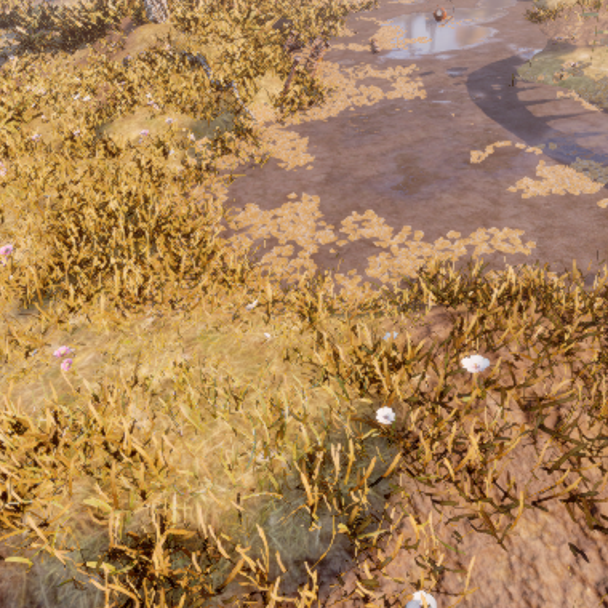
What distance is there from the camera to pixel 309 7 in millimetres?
18700

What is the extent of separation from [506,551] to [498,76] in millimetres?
11516

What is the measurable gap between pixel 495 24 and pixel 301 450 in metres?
16.2

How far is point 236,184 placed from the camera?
9397 millimetres

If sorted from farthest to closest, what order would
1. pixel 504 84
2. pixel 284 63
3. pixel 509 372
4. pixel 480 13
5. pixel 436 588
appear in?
pixel 480 13, pixel 284 63, pixel 504 84, pixel 509 372, pixel 436 588

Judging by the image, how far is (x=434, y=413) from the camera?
442 centimetres

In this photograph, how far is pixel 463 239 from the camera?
734 cm

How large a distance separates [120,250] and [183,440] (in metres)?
4.24

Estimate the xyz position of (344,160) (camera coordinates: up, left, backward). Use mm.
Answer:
(2794, -794, -9594)

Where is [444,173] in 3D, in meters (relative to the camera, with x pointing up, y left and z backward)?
(2.33, -2.48, -8.79)

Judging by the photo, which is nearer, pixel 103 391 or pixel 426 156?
pixel 103 391

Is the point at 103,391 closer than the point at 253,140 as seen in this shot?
Yes

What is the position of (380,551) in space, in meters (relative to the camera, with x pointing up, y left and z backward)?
(-1.53, -0.48, -3.51)

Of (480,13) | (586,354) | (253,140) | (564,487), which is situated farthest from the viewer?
(480,13)

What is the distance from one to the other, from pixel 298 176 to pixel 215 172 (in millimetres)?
1592

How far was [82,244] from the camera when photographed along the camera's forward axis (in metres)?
7.83

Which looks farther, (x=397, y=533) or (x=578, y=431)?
(x=578, y=431)

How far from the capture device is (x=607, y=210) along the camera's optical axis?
742cm

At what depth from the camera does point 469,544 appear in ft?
12.7

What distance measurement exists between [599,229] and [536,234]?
853mm

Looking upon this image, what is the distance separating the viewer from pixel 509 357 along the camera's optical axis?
5035 millimetres

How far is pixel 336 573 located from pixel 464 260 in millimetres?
4461

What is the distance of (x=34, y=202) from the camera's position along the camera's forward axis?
8.39m
